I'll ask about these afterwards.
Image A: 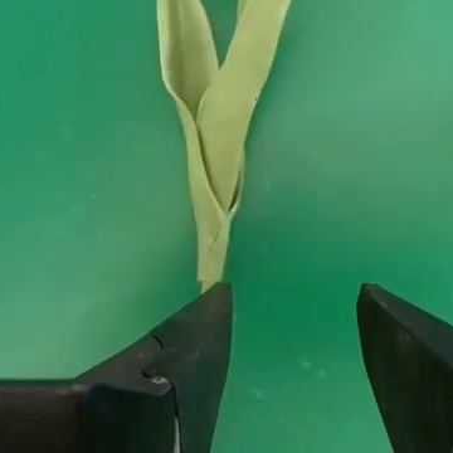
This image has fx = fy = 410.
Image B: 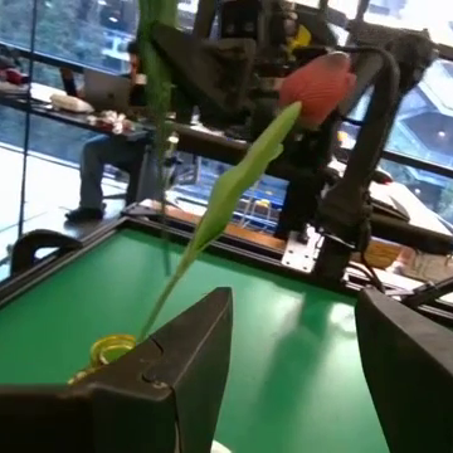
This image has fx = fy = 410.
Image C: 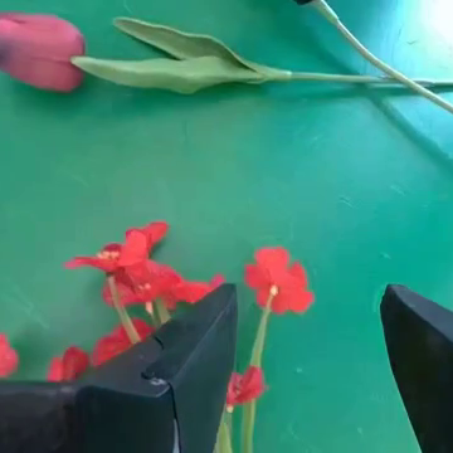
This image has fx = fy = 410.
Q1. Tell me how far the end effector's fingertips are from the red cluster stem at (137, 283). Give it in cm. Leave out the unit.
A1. 11

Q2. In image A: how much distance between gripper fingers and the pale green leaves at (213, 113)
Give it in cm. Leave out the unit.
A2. 7

